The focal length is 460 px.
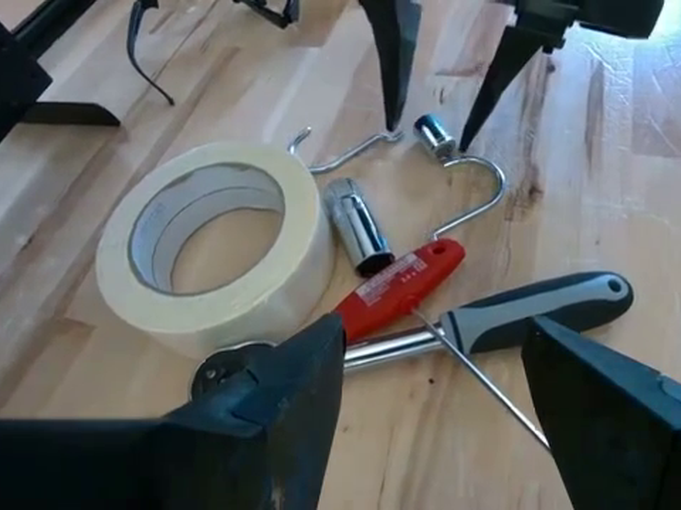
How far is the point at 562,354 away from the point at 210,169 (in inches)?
8.50

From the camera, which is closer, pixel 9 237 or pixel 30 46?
pixel 9 237

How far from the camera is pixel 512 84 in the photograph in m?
0.292

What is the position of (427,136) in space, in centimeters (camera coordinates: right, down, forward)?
(5.3, -7.1, 27.4)

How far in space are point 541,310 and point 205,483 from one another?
17.1 centimetres

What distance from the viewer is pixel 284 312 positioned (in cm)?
21.2

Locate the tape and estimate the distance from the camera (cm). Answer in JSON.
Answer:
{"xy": [206, 242], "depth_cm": 27.5}

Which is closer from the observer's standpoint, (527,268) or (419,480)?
(419,480)

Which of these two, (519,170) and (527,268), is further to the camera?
(519,170)

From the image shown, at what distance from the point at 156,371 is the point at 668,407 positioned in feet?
0.747

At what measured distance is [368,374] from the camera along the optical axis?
0.210m

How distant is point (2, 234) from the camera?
32.0cm

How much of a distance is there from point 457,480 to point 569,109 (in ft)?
0.729

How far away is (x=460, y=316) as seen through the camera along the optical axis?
0.194 m

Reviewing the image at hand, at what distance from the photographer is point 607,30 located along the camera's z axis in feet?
0.646

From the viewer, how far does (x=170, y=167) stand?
258 millimetres

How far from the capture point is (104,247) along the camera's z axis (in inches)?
9.42

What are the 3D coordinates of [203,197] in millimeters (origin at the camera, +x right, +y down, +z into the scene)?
(-75, -32, 262)
